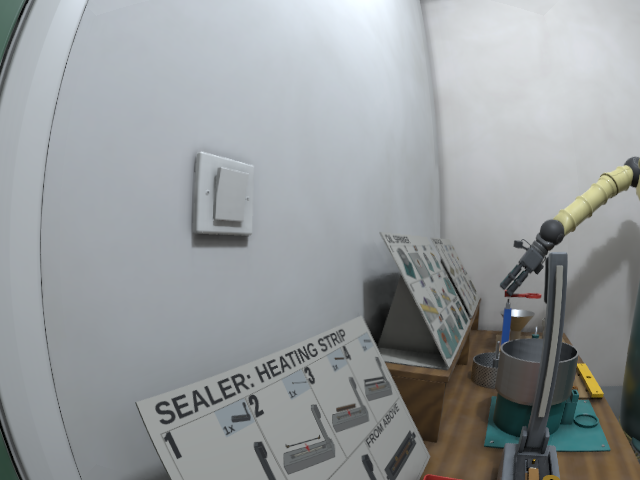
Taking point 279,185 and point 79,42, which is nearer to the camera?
point 79,42

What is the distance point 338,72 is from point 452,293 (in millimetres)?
671

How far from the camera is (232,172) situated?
349mm

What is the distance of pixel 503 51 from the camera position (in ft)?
4.25

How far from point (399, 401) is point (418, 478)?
0.467 feet

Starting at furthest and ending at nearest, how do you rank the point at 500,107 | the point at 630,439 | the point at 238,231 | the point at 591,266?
the point at 500,107 > the point at 591,266 > the point at 630,439 > the point at 238,231

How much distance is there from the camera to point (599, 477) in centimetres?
30.8

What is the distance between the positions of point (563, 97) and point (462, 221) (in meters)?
0.80

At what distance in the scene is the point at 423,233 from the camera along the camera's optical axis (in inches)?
46.60

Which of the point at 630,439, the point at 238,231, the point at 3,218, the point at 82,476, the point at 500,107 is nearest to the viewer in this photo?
the point at 3,218

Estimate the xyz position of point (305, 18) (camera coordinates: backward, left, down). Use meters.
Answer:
(-0.503, 0.026, -0.397)

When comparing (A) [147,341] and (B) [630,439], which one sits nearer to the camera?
(A) [147,341]

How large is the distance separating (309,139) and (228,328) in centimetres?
31.8

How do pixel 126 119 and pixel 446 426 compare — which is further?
pixel 446 426

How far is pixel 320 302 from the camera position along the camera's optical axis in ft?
1.80

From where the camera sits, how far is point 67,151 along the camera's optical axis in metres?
0.21

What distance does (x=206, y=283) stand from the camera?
0.34 metres

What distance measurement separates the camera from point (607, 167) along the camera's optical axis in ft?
3.50

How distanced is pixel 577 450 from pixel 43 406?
782 millimetres

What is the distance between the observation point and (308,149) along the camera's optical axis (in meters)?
0.52

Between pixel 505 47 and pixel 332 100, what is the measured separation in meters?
1.35

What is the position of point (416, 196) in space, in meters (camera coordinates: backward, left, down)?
(-1.099, -0.331, -0.149)

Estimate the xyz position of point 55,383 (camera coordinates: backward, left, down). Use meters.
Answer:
(-0.190, 0.213, 0.116)
